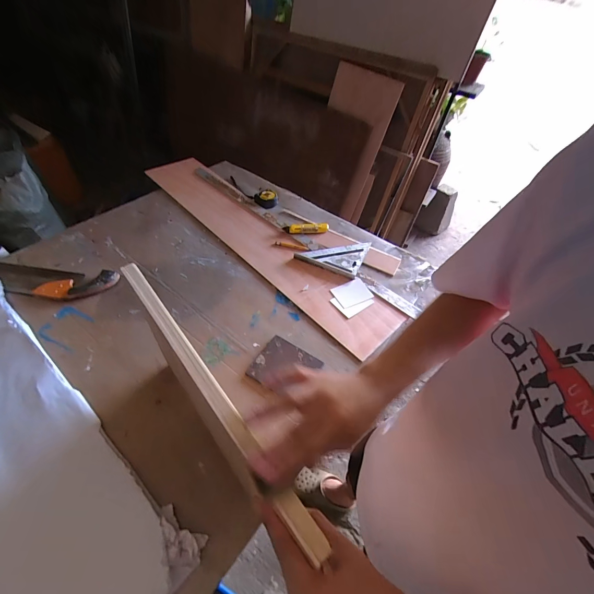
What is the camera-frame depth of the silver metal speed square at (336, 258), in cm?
91.2
